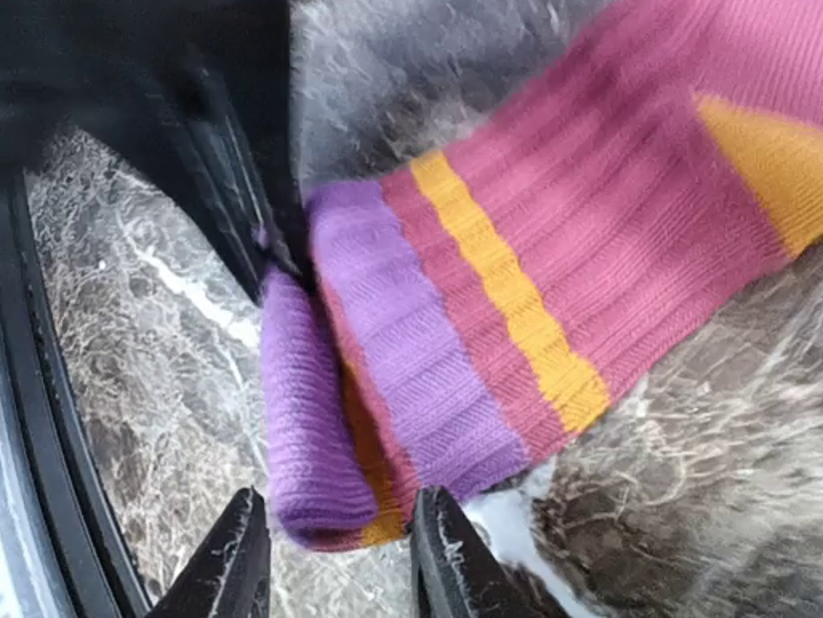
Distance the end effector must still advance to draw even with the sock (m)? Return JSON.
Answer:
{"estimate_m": 0.039}
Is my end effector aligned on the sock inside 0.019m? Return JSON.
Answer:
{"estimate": false}
